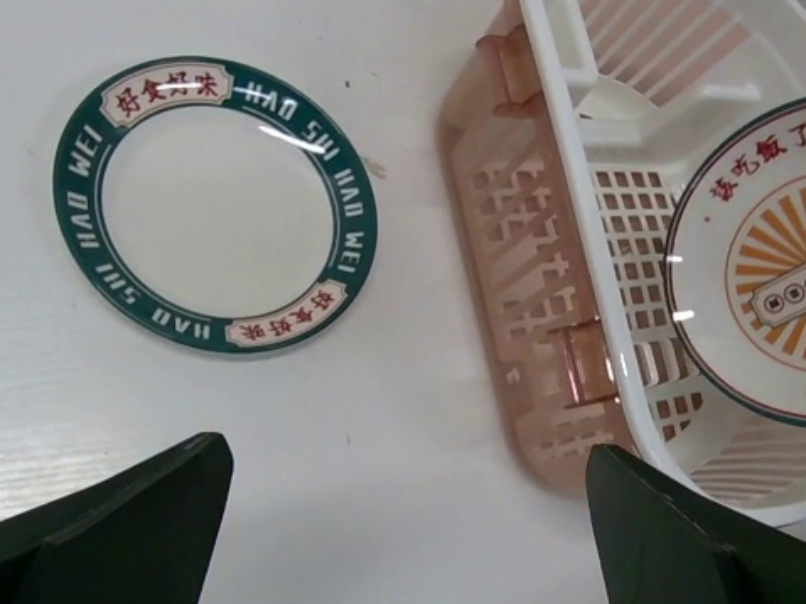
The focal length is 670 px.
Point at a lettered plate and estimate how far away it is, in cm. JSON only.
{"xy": [216, 203], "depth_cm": 43.4}
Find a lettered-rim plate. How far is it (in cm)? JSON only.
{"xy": [152, 88], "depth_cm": 41.6}
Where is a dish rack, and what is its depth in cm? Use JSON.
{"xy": [553, 201], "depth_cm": 38.0}
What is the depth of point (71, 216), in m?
0.376
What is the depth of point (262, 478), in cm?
41.3
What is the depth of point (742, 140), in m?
0.410
